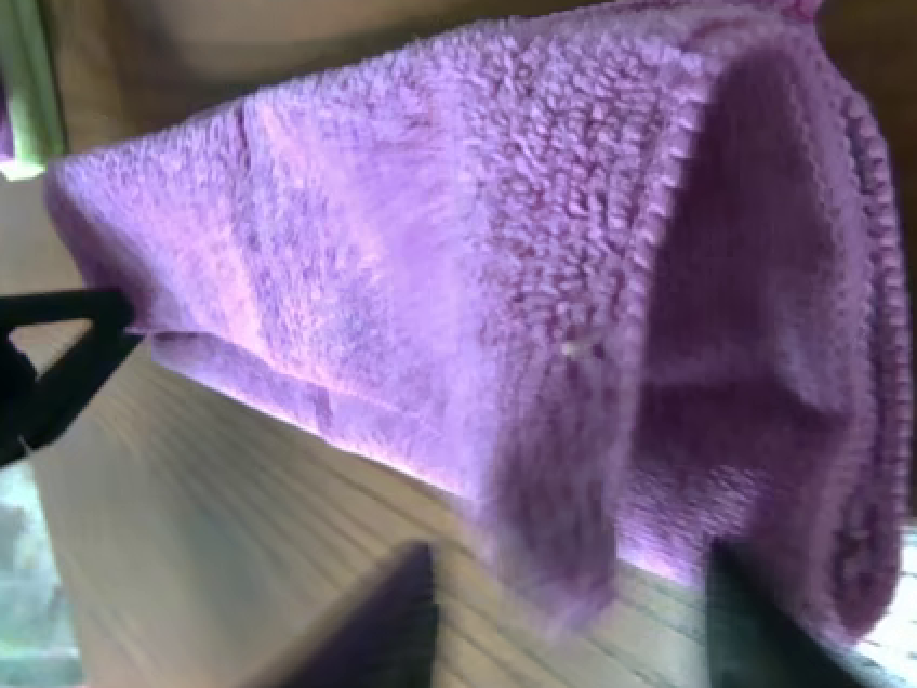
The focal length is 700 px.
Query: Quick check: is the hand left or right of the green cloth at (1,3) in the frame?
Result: right
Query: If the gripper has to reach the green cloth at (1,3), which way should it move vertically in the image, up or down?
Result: up
